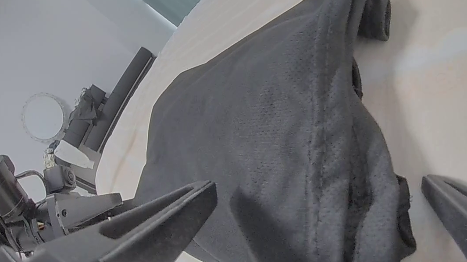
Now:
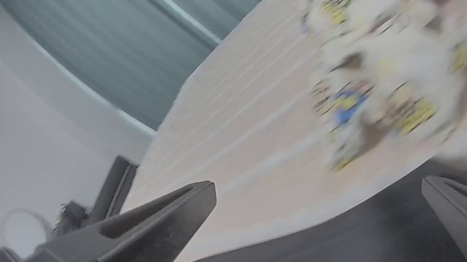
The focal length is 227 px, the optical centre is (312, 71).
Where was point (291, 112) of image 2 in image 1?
out of view
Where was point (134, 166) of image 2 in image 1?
[153, 58]
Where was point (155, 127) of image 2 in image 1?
[179, 22]
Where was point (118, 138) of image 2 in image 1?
[143, 31]
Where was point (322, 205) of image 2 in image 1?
hidden
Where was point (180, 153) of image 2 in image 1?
[199, 29]
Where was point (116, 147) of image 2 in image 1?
[141, 39]
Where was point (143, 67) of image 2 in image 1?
out of view
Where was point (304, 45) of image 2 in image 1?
out of view
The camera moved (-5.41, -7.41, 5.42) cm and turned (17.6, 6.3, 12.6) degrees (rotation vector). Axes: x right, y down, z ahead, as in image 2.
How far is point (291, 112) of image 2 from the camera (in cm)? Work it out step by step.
Same point in image 1: out of view, so can't triangulate
Estimated depth ≈ 29.0 cm
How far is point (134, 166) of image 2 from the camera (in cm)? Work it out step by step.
Same point in image 1: (153, 58)
Lens distortion: too large to triangulate
Estimated depth ≈ 183.1 cm
